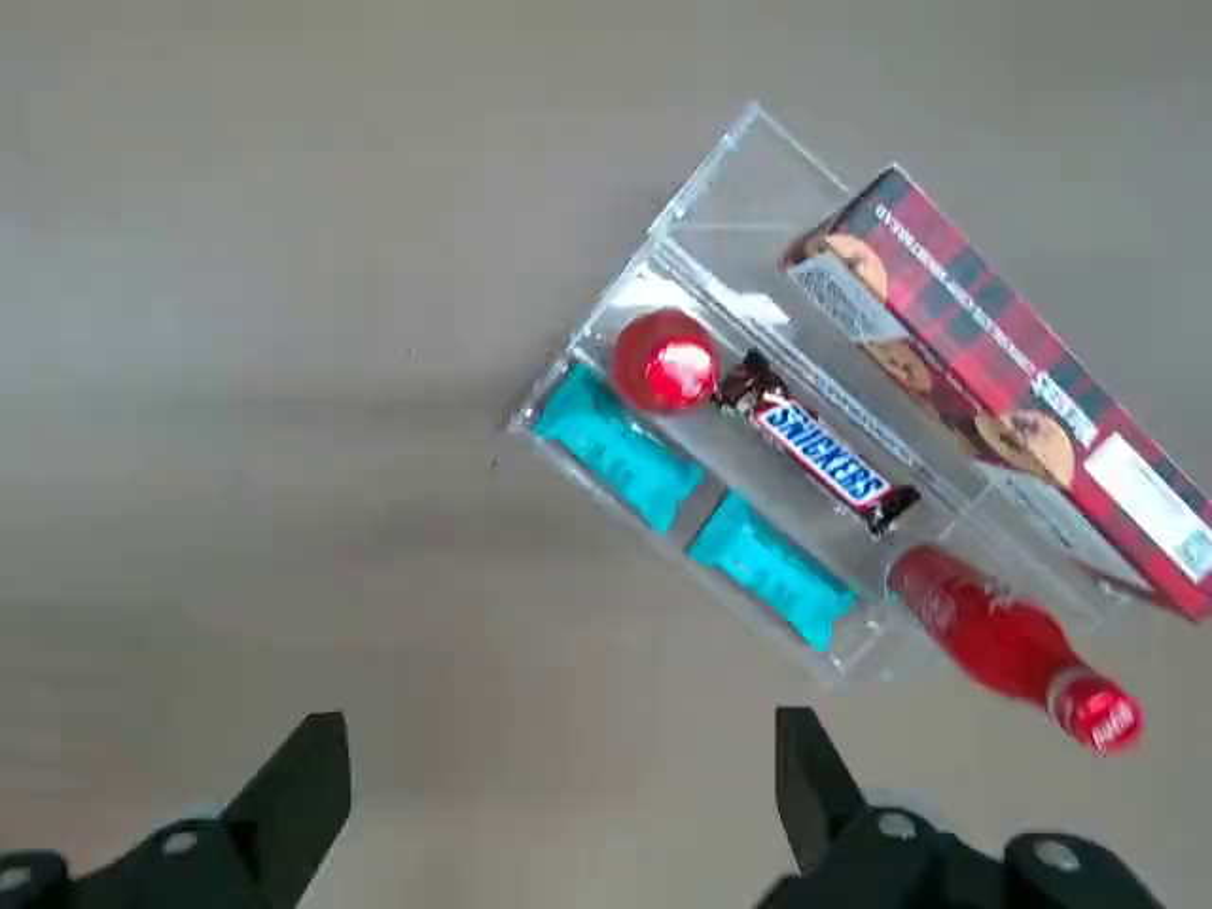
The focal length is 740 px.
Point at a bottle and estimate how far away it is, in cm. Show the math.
Location: (998, 635)
Edge pixels: (993, 688), (1040, 609)
Size in pixels = sqrt((1040 - 993)^2 + (688 - 609)^2) = 92 px
Actual size ≈ 4.5 cm
Distance = focal length * actual size / size in pixels = 740 * 4.5 / 92 = 36.2 cm
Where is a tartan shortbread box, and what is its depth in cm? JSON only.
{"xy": [891, 269], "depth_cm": 28.9}
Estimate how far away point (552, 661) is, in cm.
56.6
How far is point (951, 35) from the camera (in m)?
0.490
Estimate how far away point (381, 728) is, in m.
0.577
